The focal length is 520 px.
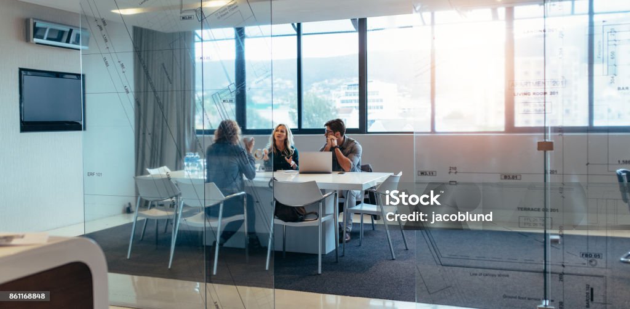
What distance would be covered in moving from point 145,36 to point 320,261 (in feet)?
7.60

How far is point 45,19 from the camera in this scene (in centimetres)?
642

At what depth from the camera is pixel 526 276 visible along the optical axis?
318 centimetres

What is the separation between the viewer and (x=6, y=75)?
6.00m

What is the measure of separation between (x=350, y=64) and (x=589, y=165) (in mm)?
5400

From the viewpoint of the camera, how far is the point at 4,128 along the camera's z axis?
235 inches

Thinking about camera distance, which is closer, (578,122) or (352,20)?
(578,122)

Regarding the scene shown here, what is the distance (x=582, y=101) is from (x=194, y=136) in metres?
2.38

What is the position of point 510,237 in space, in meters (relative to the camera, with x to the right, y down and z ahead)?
(1.19, 0.51, 3.19)

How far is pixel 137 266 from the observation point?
3.54 meters

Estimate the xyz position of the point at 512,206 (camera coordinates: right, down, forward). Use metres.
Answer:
(1.20, 0.32, 3.19)

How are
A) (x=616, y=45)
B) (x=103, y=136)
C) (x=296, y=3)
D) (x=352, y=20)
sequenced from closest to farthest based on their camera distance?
(x=616, y=45)
(x=103, y=136)
(x=296, y=3)
(x=352, y=20)

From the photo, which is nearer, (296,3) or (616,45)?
(616,45)

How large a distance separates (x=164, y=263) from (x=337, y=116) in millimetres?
5208

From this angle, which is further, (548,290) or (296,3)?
(296,3)

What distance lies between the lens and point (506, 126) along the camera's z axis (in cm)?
313

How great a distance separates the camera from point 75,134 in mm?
6898

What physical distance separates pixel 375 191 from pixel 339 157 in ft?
2.76

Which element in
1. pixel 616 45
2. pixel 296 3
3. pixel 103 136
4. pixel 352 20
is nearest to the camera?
pixel 616 45

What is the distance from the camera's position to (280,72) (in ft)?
27.9

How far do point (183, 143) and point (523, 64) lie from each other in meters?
2.16

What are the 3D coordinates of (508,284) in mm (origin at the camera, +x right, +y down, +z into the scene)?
(1190, 797, 3209)

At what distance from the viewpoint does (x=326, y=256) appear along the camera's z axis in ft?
16.8
